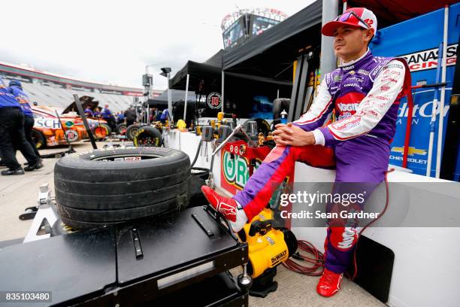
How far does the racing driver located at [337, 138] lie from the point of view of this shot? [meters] 1.180 m
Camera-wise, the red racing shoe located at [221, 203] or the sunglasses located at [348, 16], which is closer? the red racing shoe
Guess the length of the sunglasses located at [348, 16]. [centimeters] 17.7 cm
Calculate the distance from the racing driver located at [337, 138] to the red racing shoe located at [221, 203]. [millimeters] 620 mm
